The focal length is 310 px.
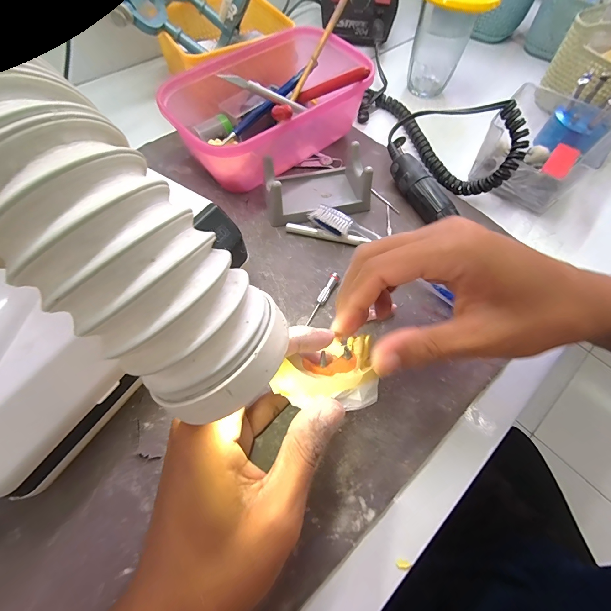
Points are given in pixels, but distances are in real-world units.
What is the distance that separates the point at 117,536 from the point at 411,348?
19.3 cm

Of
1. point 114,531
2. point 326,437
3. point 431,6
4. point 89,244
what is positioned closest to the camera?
point 89,244

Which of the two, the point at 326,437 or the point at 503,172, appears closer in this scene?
the point at 326,437

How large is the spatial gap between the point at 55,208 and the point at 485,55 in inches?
24.48

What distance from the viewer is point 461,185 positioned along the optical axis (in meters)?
0.309

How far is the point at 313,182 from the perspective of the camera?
1.030 ft

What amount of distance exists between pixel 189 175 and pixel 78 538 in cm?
29.9

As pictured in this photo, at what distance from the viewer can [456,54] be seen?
36.9 centimetres

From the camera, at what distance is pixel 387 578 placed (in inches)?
7.01

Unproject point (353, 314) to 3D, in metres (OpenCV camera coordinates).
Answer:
(0.026, 0.005, 0.170)

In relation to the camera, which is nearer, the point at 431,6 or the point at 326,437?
the point at 326,437

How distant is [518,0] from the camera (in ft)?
1.437

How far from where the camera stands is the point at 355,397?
16.8cm

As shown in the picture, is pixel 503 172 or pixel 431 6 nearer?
pixel 503 172

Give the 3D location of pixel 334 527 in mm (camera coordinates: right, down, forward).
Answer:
(17, 130, 184)

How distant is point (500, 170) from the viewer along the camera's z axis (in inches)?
11.35

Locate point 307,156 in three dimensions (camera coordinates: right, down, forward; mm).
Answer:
(2, -156, 331)

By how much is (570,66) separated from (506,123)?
0.169 meters

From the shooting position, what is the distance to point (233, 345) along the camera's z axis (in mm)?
113

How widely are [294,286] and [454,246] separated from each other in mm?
140

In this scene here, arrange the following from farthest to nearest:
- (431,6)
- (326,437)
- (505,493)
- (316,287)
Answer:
1. (505,493)
2. (431,6)
3. (316,287)
4. (326,437)

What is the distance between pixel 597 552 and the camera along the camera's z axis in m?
0.854

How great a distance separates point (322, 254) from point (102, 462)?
0.712 feet
